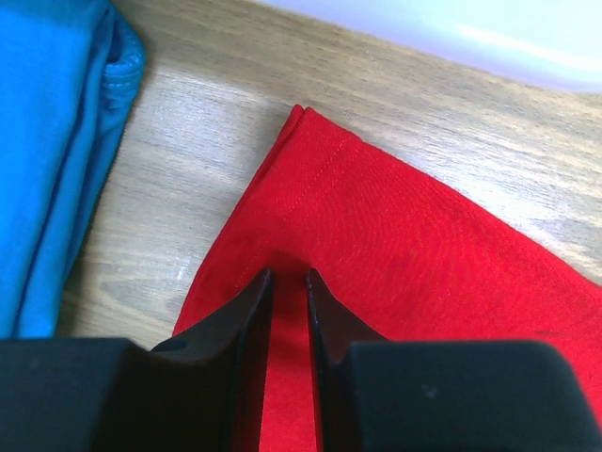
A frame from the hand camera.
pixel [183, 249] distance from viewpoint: 150mm
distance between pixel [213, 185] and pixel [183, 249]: 29mm
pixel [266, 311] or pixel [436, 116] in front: Pixel [266, 311]
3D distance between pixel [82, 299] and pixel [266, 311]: 86mm
